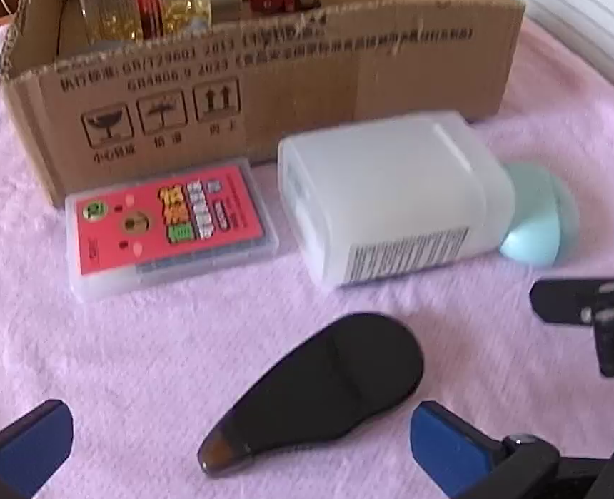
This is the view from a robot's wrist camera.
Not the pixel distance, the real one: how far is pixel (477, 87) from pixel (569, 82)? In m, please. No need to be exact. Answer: 0.13m
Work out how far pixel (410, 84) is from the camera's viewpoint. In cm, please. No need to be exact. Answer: 25cm
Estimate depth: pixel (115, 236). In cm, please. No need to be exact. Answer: 21cm
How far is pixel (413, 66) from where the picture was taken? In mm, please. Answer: 241mm
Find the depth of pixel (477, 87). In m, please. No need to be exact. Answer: 0.26m
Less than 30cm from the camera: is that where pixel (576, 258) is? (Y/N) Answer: Y
